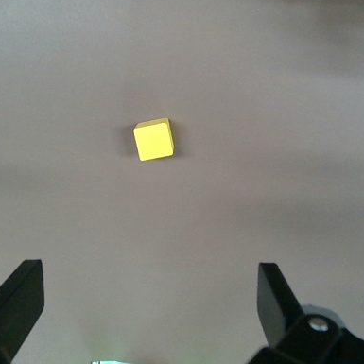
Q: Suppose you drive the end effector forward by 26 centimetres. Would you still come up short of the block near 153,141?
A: Yes.
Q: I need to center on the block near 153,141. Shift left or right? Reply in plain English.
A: Horizontally, the block near 153,141 is offset from the gripper to the left.
